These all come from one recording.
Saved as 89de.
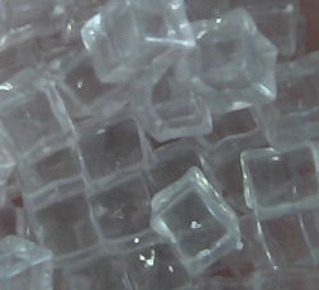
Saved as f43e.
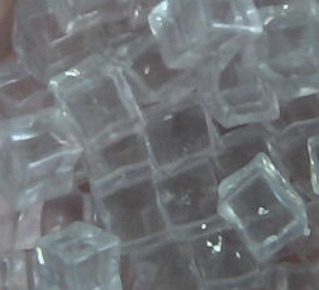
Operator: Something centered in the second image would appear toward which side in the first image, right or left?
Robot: left
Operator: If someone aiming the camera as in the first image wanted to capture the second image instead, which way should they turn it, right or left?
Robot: left
